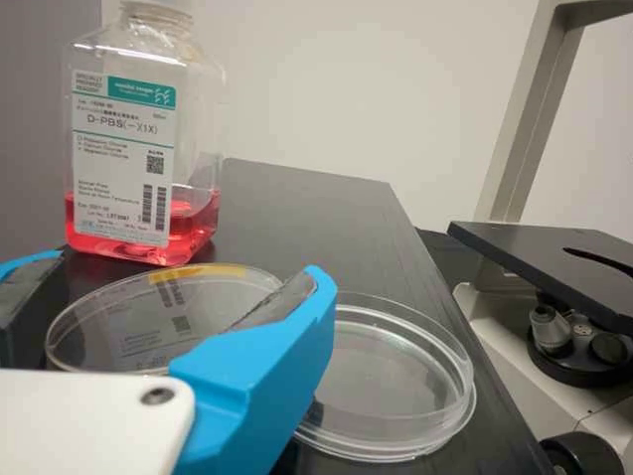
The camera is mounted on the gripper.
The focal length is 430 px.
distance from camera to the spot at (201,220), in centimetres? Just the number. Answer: 28.2
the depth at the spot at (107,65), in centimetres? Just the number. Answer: 22.5
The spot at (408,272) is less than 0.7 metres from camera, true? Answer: Yes.
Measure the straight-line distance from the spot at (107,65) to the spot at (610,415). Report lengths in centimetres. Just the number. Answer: 37.8
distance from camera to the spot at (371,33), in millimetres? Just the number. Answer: 1093
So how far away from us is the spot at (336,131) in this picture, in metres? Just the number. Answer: 1.160
